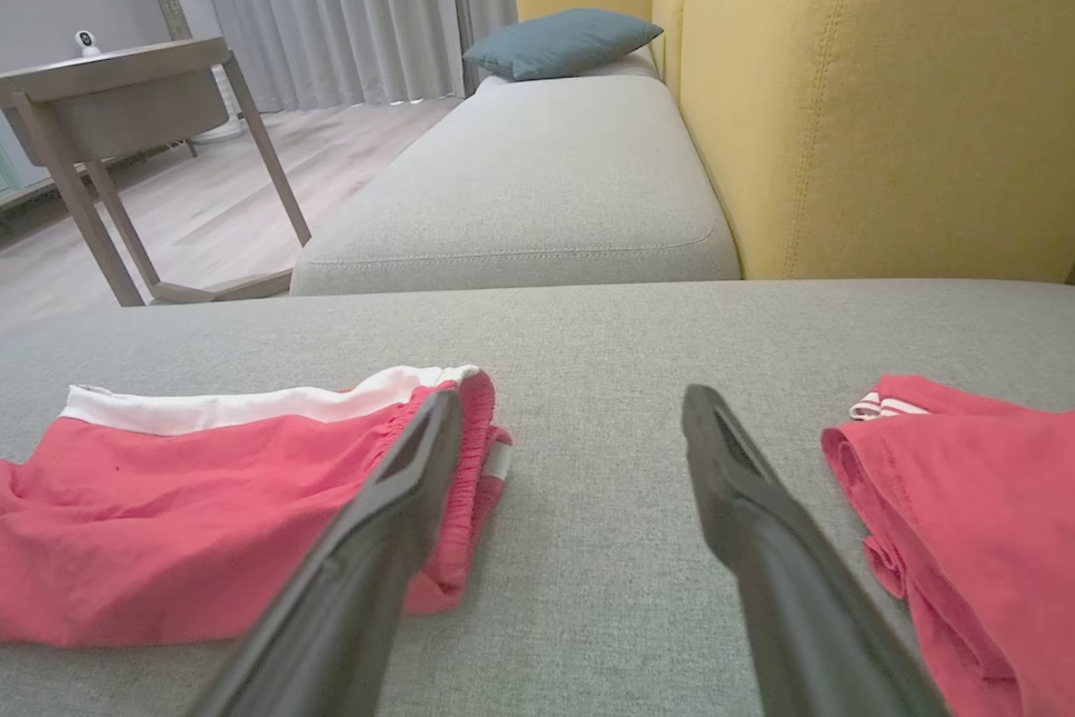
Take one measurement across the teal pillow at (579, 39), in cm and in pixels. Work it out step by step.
Physical span ≈ 51.7 cm
Endpoints: (480, 66), (646, 21)
Span in the image = sqrt((646 - 480)^2 + (66 - 21)^2) = 172 px
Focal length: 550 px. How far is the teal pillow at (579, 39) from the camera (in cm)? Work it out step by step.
Depth = focal length * physical span / span in the image = 550 * 51.7 / 172 = 165.3 cm
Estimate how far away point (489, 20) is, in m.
3.32
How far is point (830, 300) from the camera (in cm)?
41.1
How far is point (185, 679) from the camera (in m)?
0.21
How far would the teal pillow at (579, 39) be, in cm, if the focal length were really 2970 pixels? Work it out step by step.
Depth = focal length * physical span / span in the image = 2970 * 51.7 / 172 = 892.7 cm
